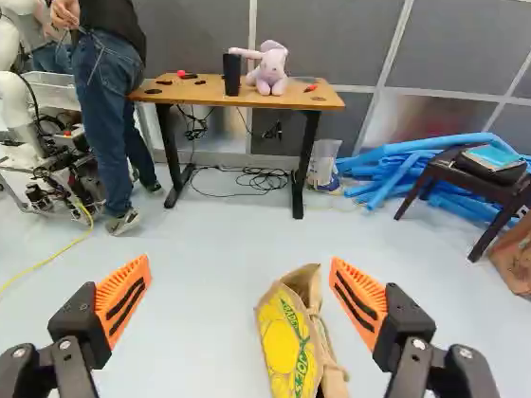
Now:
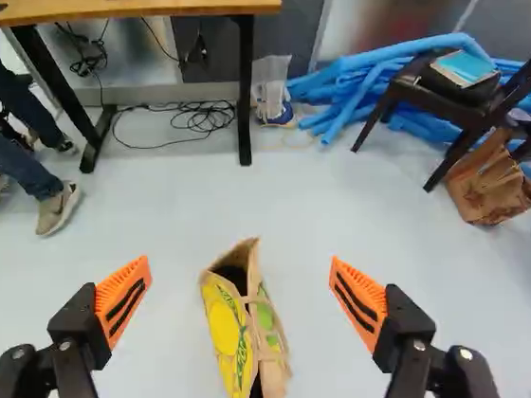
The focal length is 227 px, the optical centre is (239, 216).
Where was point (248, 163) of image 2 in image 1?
[300, 217]
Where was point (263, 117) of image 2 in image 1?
[314, 183]
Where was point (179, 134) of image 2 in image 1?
[242, 189]
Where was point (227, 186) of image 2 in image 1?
[280, 233]
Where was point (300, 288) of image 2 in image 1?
[348, 331]
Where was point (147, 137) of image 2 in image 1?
[216, 189]
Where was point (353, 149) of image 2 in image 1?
[395, 217]
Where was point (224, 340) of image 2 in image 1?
[278, 360]
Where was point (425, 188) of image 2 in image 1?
[469, 258]
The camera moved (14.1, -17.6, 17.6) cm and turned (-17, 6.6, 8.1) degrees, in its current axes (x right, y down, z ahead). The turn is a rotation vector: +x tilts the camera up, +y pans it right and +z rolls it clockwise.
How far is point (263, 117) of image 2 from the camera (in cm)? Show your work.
Same point in image 1: (314, 183)
Lens distortion: small
Without the rotation = (314, 183) rotated by (17, -6.6, -8.1) degrees = (281, 102)
Parallax in x = 281 − 263 = 18 px
Pixels from centre = 281 − 239 = 42 px
Depth = (focal length × move right − pixels from centre × move ahead) ÷ parallax = (227 × 14.1 − 42 × 17.6) ÷ 18 = (3200.7 − 739.2) ÷ 18 = 2461.5 ÷ 18 = 136.8 cm
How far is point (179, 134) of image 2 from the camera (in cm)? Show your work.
Same point in image 1: (242, 189)
Lens distortion: small
Without the rotation = (242, 189) rotated by (17, -6.6, -8.1) degrees = (206, 117)
Parallax in x = 206 − 179 = 27 px
Pixels from centre = 206 − 239 = -33 px
Depth = (focal length × move right − pixels from centre × move ahead) ÷ parallax = (227 × 14.1 − (-33) × 17.6) ÷ 27 = (3200.7 − (-580.8)) ÷ 27 = 3781.5 ÷ 27 = 140.1 cm
